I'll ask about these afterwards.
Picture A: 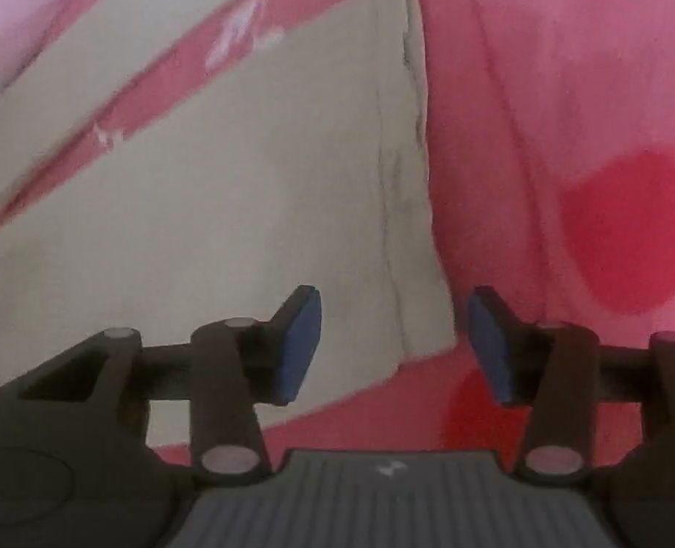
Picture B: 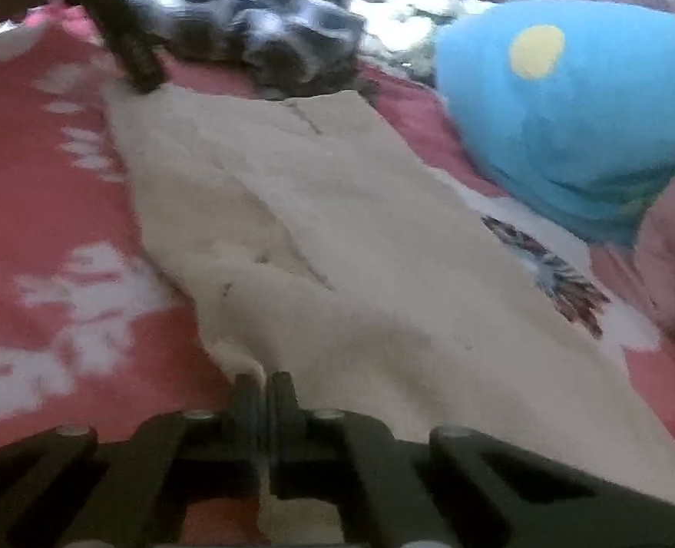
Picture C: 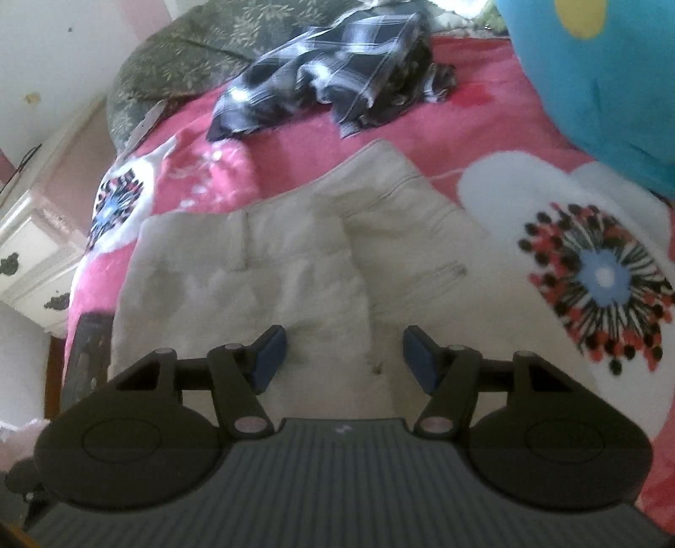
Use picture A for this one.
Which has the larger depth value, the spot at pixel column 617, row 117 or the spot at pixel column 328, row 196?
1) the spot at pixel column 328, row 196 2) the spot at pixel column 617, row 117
1) the spot at pixel column 328, row 196
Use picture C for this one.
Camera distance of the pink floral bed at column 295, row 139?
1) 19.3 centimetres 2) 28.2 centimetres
2) 28.2 centimetres
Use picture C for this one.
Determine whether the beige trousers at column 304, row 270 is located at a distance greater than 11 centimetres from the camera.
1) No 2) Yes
2) Yes
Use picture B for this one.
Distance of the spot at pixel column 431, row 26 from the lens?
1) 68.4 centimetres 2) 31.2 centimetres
1) 68.4 centimetres
